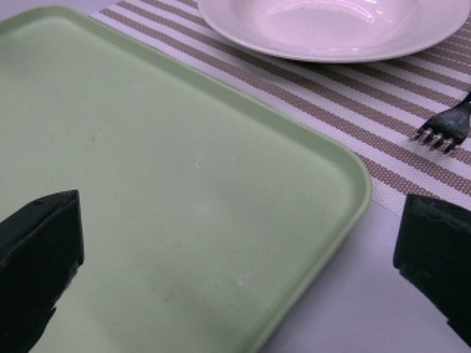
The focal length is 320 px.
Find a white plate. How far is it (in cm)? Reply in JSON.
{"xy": [321, 31], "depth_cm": 27.4}
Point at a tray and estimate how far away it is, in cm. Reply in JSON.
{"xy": [44, 108], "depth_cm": 24.9}
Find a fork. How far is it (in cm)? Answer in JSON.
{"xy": [443, 131], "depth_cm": 19.9}
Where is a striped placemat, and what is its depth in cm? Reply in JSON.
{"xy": [365, 103], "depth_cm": 22.6}
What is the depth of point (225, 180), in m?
0.191
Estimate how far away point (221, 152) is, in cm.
20.5
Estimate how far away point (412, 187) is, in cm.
18.0
